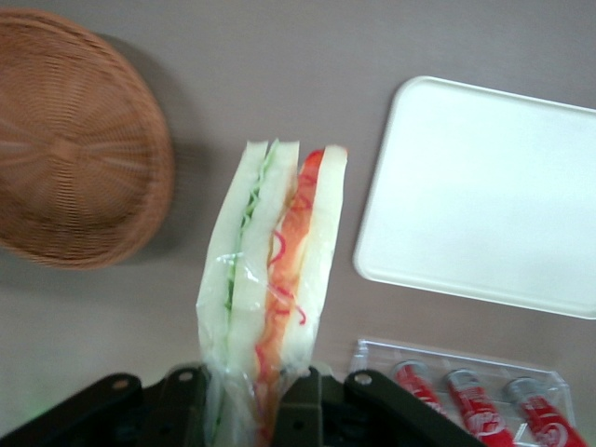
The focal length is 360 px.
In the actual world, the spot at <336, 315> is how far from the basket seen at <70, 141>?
42.4 cm.
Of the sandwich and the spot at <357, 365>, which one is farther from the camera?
The spot at <357, 365>.
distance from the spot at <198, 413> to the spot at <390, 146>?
40.2 cm.
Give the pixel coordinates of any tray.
<483, 196>
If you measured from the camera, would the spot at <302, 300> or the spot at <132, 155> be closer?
The spot at <302, 300>.
